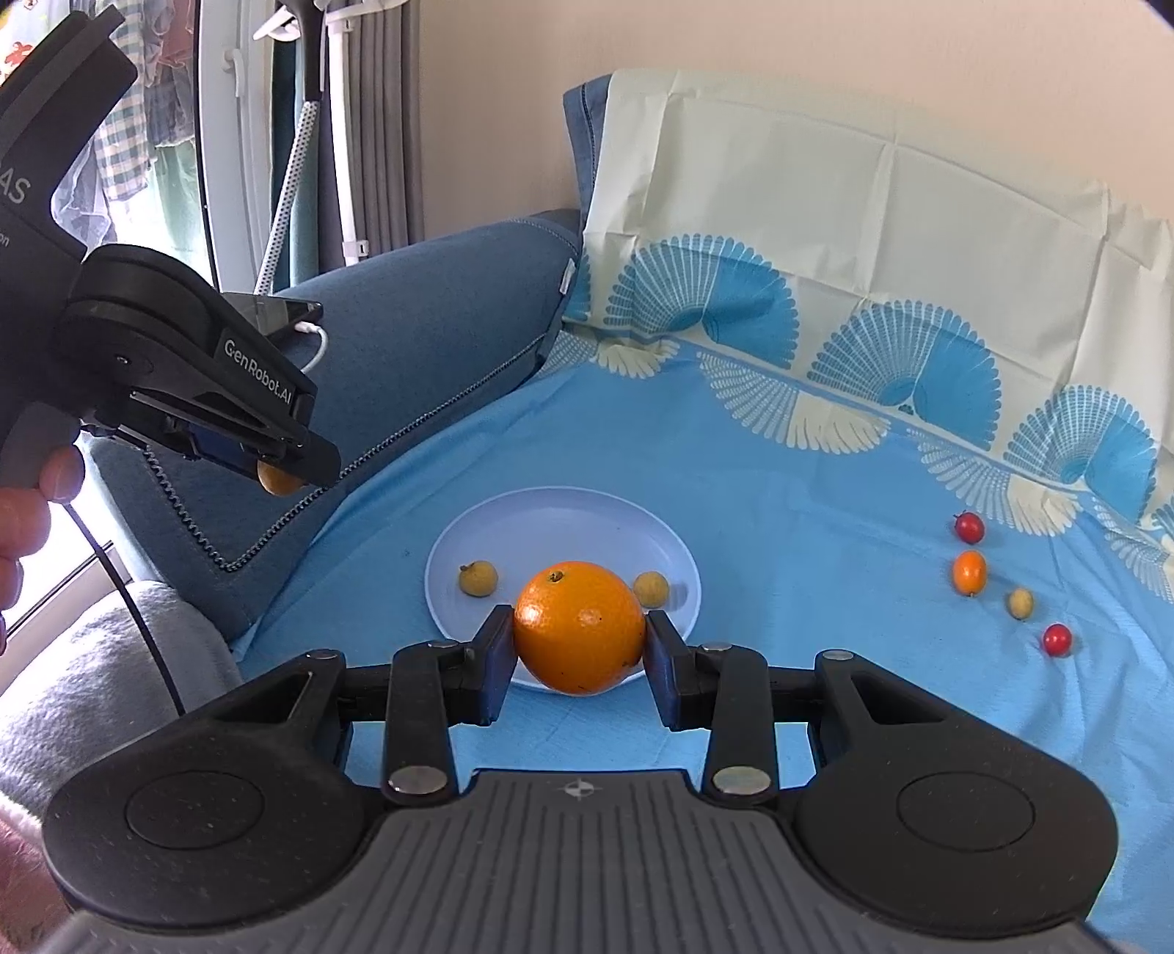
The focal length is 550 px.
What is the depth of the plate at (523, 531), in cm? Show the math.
Real size ≈ 19.8 cm
Edge pixels: (426, 565), (694, 561)
Apparent size = √((694 − 426)² + (565 − 561)²) = 268 px
Depth = focal length × real size ÷ apparent size = 550 × 19.8 ÷ 268 = 40.6 cm
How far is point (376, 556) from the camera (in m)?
0.42
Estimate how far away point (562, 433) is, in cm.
56.8
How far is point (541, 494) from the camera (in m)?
0.46
